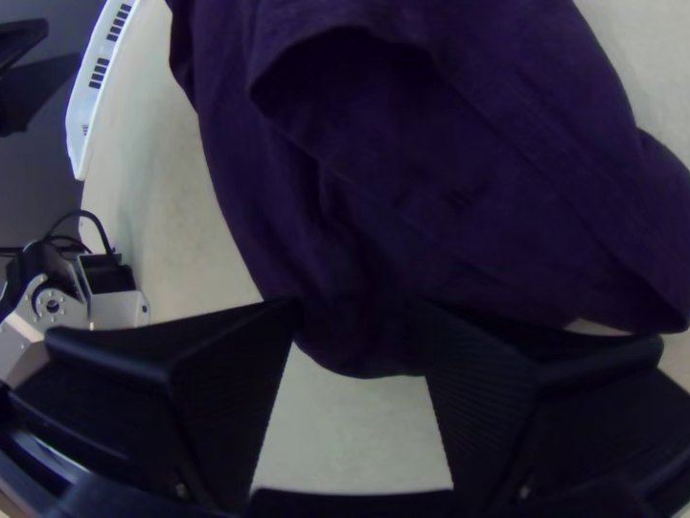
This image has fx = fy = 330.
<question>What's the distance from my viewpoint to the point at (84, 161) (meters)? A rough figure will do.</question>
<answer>~0.38 meters</answer>
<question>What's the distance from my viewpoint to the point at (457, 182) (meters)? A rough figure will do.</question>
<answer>~0.09 meters</answer>
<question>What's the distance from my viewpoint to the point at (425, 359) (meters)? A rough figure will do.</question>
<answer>~0.10 meters</answer>
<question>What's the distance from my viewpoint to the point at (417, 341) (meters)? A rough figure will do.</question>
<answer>~0.10 meters</answer>
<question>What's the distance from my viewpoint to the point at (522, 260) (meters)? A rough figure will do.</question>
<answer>~0.09 meters</answer>
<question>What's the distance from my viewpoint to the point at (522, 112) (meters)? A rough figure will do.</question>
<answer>~0.08 meters</answer>
